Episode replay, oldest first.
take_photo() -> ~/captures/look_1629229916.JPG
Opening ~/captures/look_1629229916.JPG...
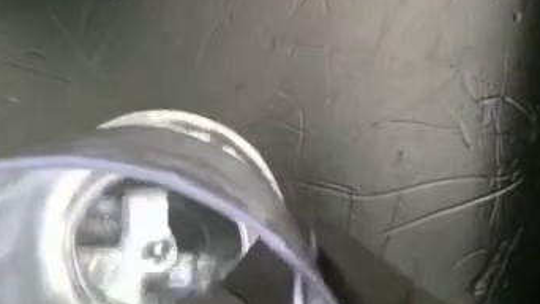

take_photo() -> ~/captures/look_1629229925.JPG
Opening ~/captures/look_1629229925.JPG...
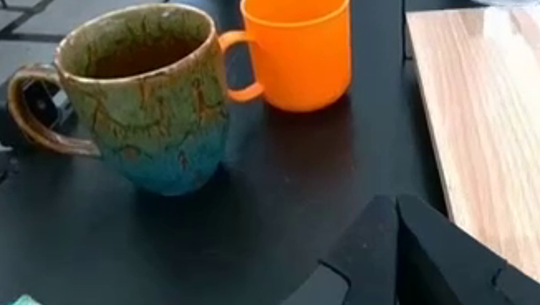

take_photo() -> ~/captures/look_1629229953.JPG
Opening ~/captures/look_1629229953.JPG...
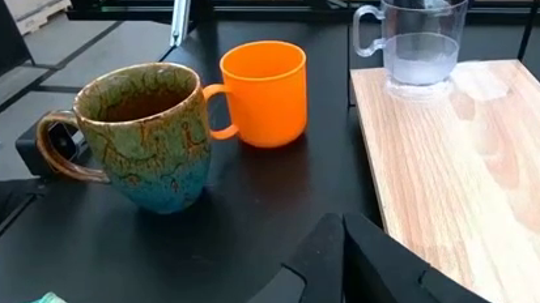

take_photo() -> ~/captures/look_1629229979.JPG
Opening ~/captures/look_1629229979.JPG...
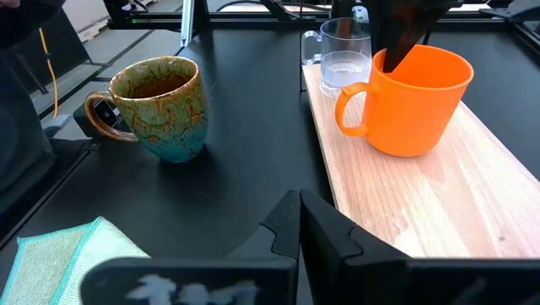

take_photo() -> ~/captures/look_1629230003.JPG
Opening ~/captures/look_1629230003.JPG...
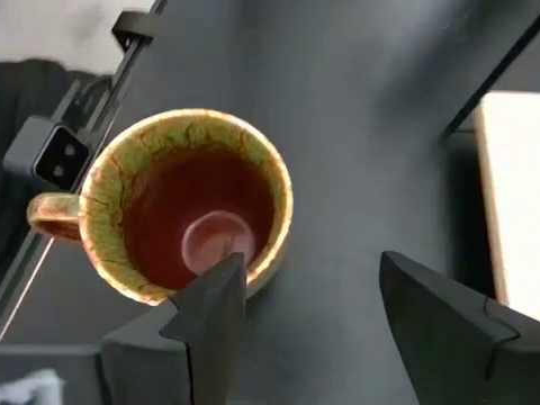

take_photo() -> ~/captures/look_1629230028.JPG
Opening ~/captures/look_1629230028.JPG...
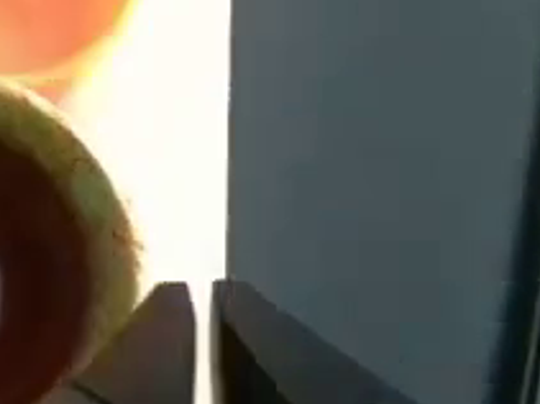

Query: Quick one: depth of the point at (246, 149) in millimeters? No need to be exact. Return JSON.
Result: {"result_mm": 392}
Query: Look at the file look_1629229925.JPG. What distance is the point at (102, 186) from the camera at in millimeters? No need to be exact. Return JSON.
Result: {"result_mm": 421}
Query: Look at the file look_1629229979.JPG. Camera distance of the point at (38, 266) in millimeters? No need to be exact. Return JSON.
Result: {"result_mm": 267}
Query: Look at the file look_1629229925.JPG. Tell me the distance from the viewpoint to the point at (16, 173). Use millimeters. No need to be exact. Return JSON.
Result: {"result_mm": 449}
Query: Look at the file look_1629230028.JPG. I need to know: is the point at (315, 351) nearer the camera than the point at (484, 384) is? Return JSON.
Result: {"result": true}
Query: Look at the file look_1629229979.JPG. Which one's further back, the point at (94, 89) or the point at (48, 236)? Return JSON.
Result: {"result": "point at (94, 89)"}
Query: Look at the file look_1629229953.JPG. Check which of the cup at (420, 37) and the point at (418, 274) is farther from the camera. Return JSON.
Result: {"result": "cup at (420, 37)"}
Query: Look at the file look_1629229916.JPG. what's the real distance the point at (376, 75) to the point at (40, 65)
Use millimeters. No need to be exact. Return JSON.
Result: {"result_mm": 95}
